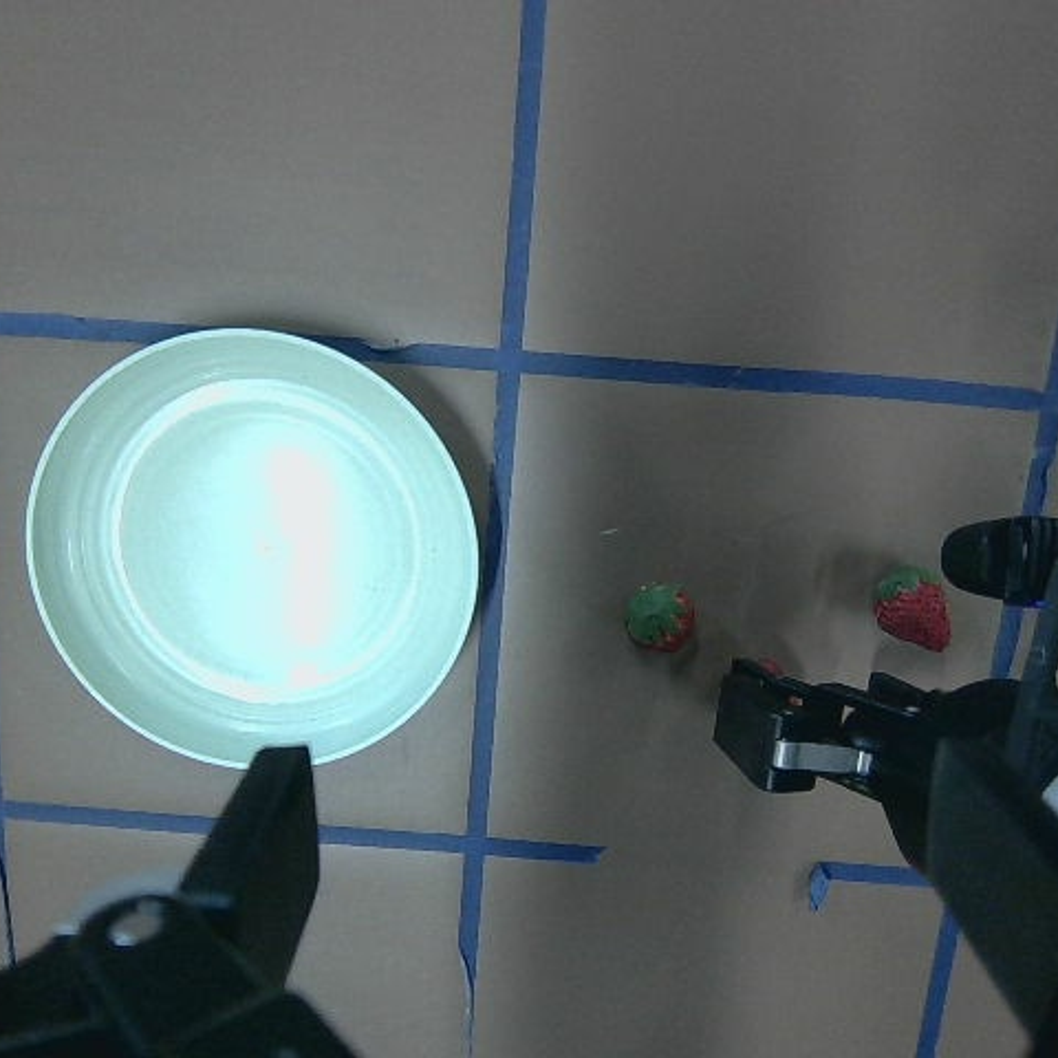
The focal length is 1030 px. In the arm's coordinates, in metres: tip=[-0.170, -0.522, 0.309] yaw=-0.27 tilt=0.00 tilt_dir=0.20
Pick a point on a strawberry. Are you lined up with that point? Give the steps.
Strawberry: pixel (909, 605)
Where the gripper would land: (586, 472)
Error right in the picture ≈ 0.137 m
Error up in the picture ≈ -0.056 m
Picture right, in the arm's axes = (cos(yaw), sin(yaw)) = (cos(-0.27), sin(-0.27)) = (0.964, -0.267)
Picture up, in the arm's axes = (-sin(yaw), cos(yaw)) = (0.267, 0.964)
Move = error right × picture right + error up × picture up = 0.137 × (0.964, -0.267) + (-0.056) × (0.267, 0.964) = (0.117, -0.091) m
Goal = tip + move = (-0.170, -0.522) + (0.117, -0.091) = (-0.053, -0.613) m
Distance to move = √(0.117² + (-0.091)²) = 0.148 m
Lined up (within 0.02 m)? 0.148 ≥ 0.02, so no
